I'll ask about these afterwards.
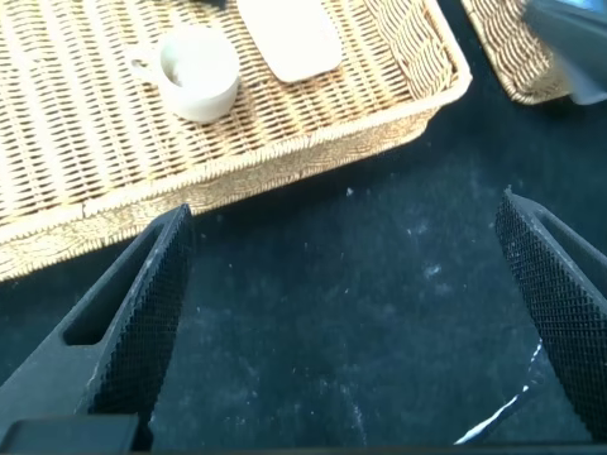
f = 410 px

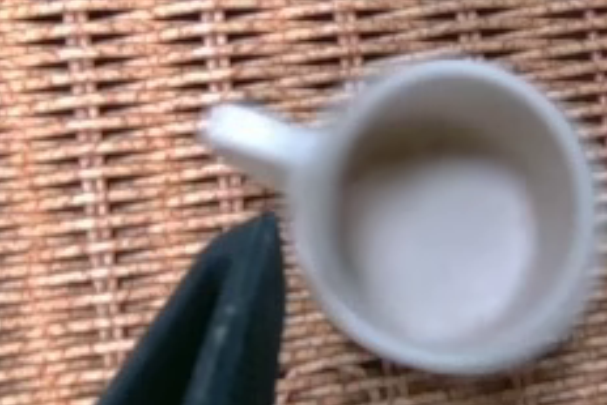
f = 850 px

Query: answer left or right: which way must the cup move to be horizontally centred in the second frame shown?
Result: left
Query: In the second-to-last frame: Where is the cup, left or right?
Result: left
